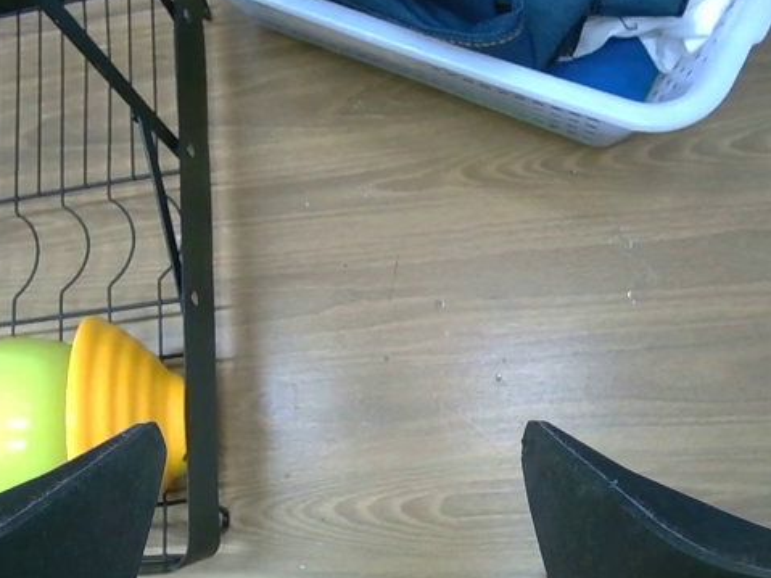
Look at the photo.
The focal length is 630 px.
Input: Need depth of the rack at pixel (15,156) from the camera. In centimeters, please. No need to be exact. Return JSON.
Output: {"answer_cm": 47}
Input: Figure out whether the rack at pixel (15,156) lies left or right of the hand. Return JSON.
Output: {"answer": "left"}
